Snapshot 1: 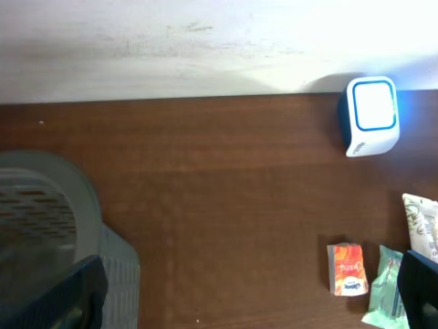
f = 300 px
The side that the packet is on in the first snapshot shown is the right.
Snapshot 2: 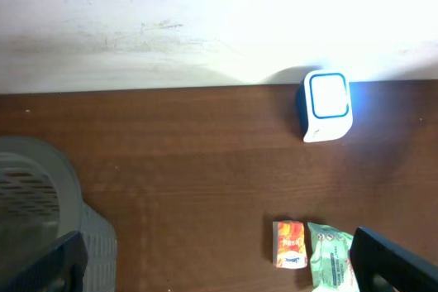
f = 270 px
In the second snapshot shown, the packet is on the right.
